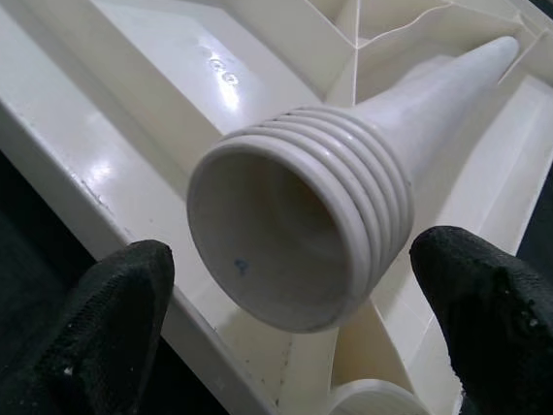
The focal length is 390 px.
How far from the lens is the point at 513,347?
0.065 meters

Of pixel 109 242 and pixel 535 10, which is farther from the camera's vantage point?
pixel 535 10

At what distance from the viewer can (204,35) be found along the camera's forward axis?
0.225 meters

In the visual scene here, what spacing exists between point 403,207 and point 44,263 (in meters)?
0.112

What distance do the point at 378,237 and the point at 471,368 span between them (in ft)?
0.100

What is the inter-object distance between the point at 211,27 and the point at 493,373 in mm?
224

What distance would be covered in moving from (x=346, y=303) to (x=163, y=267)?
1.65 inches

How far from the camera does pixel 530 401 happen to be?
2.46 inches

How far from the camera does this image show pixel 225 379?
103 mm

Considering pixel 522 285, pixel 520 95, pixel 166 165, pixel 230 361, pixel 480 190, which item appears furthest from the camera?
pixel 520 95

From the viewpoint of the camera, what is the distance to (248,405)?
0.334 ft

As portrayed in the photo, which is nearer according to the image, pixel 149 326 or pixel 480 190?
pixel 149 326

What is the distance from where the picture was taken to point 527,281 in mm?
67

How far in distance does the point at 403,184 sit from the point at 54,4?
0.545 feet

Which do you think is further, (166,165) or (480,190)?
(480,190)

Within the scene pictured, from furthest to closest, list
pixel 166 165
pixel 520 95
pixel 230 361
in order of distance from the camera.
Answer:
pixel 520 95 > pixel 166 165 > pixel 230 361

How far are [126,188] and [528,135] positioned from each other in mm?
310

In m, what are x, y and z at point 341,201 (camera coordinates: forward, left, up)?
(0.076, -0.013, 0.001)

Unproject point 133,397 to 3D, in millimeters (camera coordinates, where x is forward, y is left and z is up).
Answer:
(74, 27, -36)

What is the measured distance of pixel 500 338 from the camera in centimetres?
6.8

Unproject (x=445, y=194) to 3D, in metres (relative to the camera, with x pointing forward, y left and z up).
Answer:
(0.229, -0.098, 0.007)

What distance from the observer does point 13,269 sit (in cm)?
12.1

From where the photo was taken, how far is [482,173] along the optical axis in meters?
0.258
